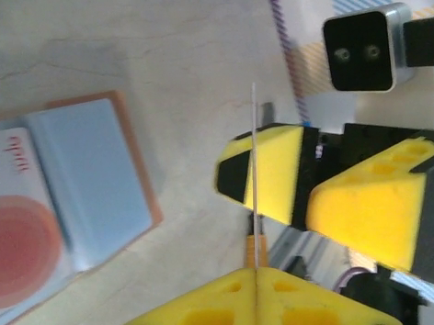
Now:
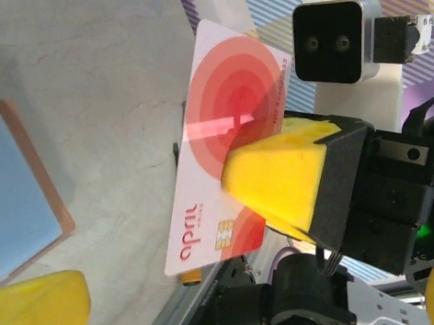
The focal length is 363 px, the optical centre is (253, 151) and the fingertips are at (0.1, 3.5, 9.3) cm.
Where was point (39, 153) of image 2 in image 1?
[139, 144]
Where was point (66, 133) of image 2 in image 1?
[162, 127]
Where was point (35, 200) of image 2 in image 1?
[131, 190]
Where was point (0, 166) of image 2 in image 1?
[108, 154]
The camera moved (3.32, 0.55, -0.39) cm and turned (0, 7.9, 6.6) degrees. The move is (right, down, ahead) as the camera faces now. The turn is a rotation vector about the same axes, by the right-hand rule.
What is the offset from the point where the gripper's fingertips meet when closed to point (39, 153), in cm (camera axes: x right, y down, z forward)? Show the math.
Match in image 1: (139, 144)
Lens distortion: small
Without the rotation = (139, 144) rotated by (0, -7.9, -6.6) degrees = (81, 160)
Disparity in x = 81 - 39 = 42 px
Pixels from centre = 81 - 253 = -172 px
Depth = (focal length * move right - pixels from centre * move ahead) / disparity = (363 * 3.32 - (-172) * (-0.39)) / 42 = (1205.16 - 67.08) / 42 = 1138.08 / 42 = 27.1 cm
Right of the camera = (x - centre x) * depth / focal length = (39 - 253) * 27.1 / 363 = -16.0 cm
Down from the camera = (y - centre y) * depth / focal length = (153 - 151) * 27.1 / 363 = 0.1 cm
Offset = (right, down, depth) - fingertips = (-16.0, 0.1, 27.1) - (0.1, 3.5, 9.3) = (-16.1, -3.4, 17.8) cm
Would closing now pinch that exact spot? no
